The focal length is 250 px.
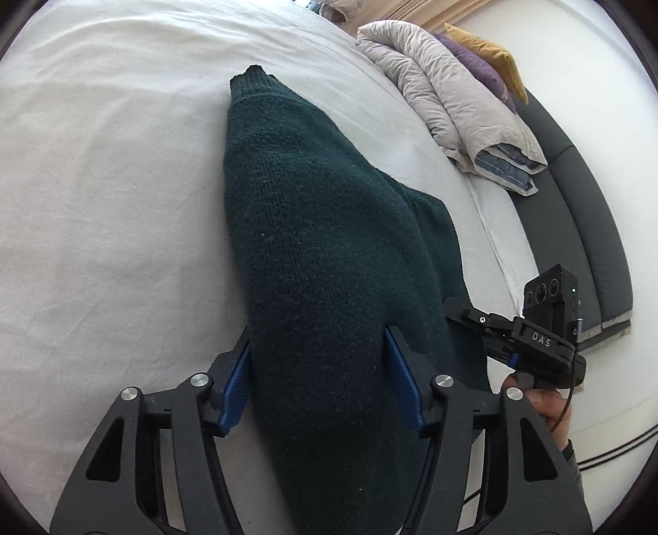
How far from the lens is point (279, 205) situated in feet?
0.35

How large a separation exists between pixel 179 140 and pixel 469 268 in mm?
468

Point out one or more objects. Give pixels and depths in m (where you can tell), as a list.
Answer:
- folded beige duvet [448, 107]: 0.629 m
- dark grey headboard [588, 231]
- white bed sheet [103, 185]
- dark green knitted sweater [329, 255]: 0.103 m

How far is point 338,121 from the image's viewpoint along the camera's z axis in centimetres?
27.5

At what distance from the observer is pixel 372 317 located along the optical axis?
0.336 ft

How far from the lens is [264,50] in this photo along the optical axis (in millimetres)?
244

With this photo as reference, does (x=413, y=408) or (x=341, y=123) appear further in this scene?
(x=341, y=123)

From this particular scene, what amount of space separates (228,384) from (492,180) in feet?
3.49

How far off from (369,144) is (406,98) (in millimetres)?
637

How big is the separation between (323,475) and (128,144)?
19.6cm

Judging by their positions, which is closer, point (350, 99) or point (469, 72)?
point (350, 99)

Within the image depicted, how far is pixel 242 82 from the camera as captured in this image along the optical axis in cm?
15.9

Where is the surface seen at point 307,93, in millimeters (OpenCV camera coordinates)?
(-18, -208, 258)

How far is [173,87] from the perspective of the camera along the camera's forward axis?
0.13 meters

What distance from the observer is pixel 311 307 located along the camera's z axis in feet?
0.31

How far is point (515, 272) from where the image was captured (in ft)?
2.31

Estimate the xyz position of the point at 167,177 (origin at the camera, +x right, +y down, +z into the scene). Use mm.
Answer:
(-84, -47, 114)

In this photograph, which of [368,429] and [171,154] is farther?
[171,154]
